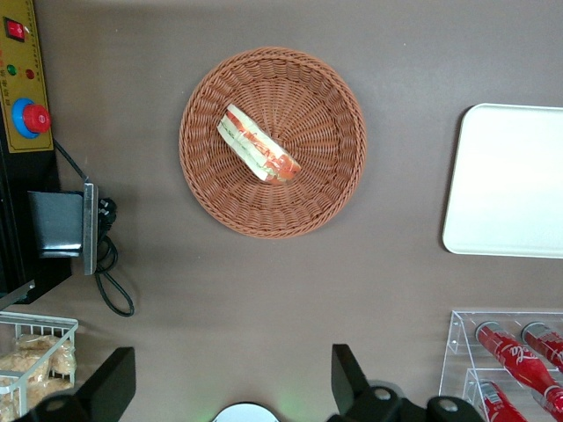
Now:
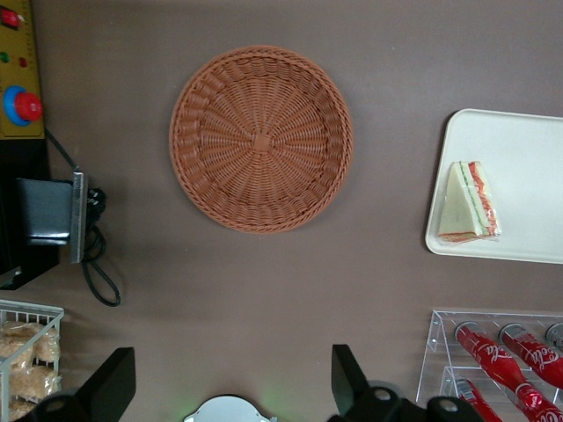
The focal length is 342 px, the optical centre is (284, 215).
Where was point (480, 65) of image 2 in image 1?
[495, 58]
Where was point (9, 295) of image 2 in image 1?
[23, 309]
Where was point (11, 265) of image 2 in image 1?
[25, 278]
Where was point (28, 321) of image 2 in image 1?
[43, 334]
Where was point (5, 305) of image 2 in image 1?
[20, 318]
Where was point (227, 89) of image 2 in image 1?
[236, 92]
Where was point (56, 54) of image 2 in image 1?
[63, 65]
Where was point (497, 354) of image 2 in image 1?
[522, 355]
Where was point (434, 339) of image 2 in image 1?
[454, 340]
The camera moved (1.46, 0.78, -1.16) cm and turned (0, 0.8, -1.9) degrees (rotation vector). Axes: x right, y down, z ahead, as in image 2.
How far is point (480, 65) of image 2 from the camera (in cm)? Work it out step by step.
In image 1: (495, 58)
Lens distortion: small
With the camera's turn undone = (495, 58) rotated by (0, -0.8, 1.9) degrees = (493, 66)
Parallax in x = 493 - 480 = 13 px
Pixels from centre = 493 - 284 = 209 px
Depth = (focal length * move right - pixels from centre * move ahead) / parallax = (342 * 1.46 - 209 * (-1.16)) / 13 = (499.32 - (-242.44)) / 13 = 741.76 / 13 = 57.1 cm
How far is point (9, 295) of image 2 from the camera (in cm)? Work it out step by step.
In image 1: (23, 309)
Lens distortion: small
With the camera's turn undone = (23, 309) rotated by (0, -0.8, 1.9) degrees = (12, 301)
Parallax in y = 301 - 295 = 6 px, too small to triangulate
Depth ~ 65.6 cm
